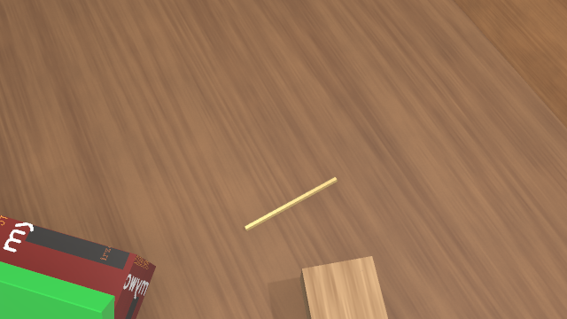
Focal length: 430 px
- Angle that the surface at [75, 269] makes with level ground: 0°
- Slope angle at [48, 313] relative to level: 48°
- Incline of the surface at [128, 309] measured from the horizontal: 90°
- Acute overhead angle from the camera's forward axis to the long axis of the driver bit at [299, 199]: 61°
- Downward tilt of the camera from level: 67°
